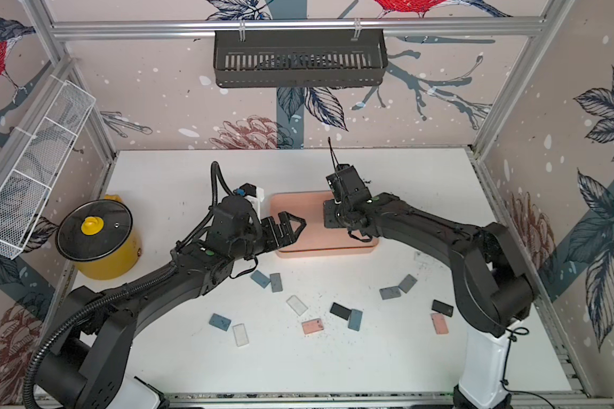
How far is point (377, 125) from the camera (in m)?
1.211
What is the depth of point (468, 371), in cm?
62.9
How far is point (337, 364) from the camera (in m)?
0.842
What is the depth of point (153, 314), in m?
0.519
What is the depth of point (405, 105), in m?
1.157
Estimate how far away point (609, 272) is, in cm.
76.4
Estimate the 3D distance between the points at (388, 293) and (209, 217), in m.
0.495
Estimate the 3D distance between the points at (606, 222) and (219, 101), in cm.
94.6
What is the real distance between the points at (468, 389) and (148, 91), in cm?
102.7
